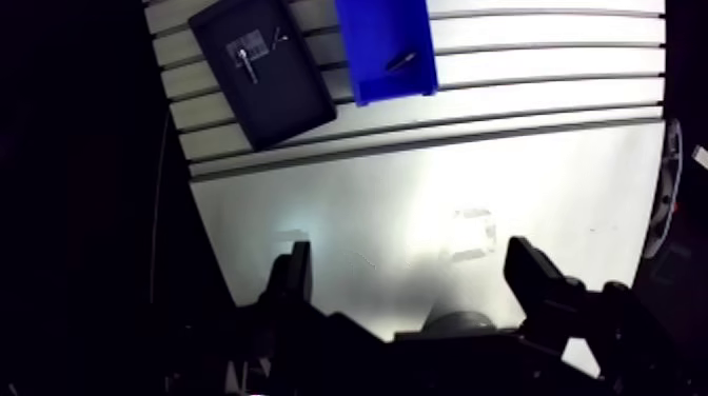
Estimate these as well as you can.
The spot at (423, 91) appears at a camera distance of 19.4 inches.
The estimated depth of the spot at (627, 220) from the camera is 23.5 inches.
The estimated depth of the spot at (157, 43) from the camera is 19.8 inches.
The distance of the spot at (290, 22) from the spot at (423, 91) is about 7.5 inches.
The camera sees the spot at (356, 109) at a depth of 21.5 inches.
The spot at (290, 22) is at a depth of 18.9 inches.
